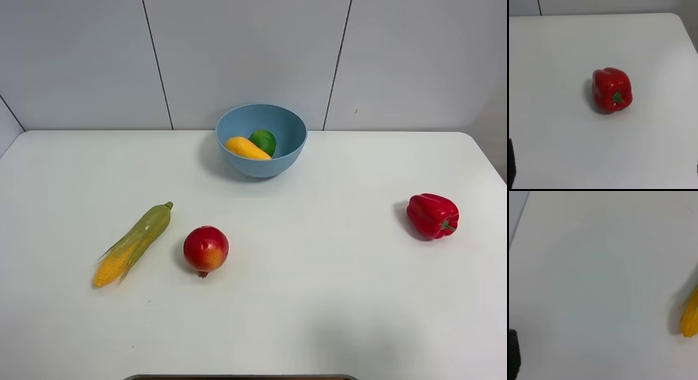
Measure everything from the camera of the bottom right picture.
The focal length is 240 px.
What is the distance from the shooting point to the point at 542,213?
0.546 metres

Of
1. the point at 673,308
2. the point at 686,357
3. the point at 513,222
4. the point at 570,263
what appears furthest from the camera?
the point at 513,222

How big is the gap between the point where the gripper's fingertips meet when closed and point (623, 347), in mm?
308

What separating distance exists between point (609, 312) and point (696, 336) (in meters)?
0.160

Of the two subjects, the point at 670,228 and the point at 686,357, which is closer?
the point at 686,357

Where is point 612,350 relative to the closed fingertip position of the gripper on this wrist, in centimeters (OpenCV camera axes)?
(1.0, 8.3, 29.6)

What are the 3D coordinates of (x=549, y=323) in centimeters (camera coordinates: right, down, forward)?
(-10.0, 7.1, 44.6)

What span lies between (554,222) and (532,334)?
0.247 meters

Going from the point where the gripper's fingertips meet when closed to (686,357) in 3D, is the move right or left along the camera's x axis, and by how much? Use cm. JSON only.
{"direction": "right", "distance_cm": 13.6}

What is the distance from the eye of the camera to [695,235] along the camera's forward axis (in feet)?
1.641

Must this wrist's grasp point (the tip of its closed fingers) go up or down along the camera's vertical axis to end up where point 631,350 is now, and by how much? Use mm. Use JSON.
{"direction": "down", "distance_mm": 82}

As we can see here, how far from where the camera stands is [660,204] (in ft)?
1.758

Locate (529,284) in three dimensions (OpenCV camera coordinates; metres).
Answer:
(-0.148, -0.003, 0.483)

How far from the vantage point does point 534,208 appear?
1.818ft

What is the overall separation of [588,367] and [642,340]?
10.6 centimetres

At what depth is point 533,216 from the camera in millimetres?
544

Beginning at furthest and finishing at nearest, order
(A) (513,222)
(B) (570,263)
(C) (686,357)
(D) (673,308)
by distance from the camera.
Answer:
(A) (513,222) → (B) (570,263) → (D) (673,308) → (C) (686,357)

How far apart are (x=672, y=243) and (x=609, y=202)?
0.172 meters

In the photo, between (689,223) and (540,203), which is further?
(540,203)

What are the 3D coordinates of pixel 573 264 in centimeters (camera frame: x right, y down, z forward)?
(-6.2, -4.3, 49.3)

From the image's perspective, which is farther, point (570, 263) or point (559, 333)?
point (570, 263)

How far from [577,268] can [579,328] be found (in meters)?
0.124

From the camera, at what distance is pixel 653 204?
0.536 m

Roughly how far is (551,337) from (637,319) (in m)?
0.160

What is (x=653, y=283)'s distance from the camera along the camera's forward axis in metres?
0.467

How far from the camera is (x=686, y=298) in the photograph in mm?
423

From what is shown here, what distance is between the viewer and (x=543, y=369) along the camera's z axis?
0.412 meters
